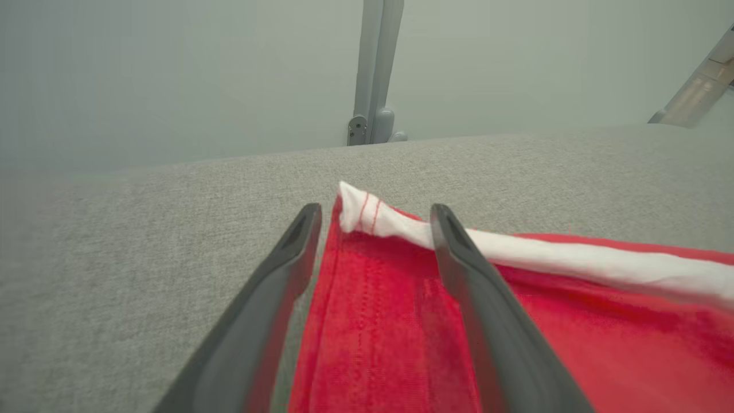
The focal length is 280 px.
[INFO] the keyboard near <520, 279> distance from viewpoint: No keyboard visible.
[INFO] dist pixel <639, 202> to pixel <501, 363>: 24.1cm.
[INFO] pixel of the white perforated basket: No white perforated basket visible.
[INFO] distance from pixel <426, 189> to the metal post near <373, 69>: 35.7cm.
